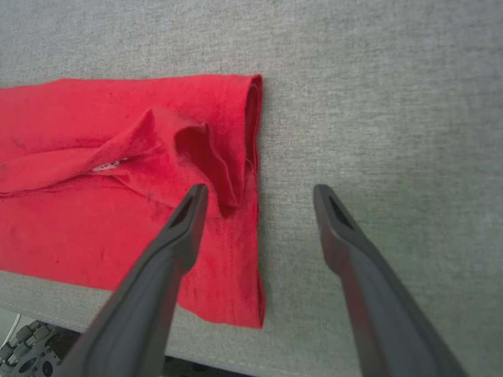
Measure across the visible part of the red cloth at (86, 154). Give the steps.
Physical size ~ 13.2 cm
Edge pixels: (86, 80), (86, 286)
Apparent size = 286 - 80 = 206 px
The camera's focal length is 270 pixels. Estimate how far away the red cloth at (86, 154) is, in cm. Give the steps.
Depth = focal length * physical size / apparent size = 270 * 13.2 / 206 = 17.3 cm
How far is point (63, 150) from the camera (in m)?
0.164
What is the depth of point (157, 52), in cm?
16.3
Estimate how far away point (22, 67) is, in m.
0.200
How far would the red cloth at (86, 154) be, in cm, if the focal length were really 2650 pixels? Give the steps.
Depth = focal length * physical size / apparent size = 2650 * 13.2 / 206 = 169.8 cm
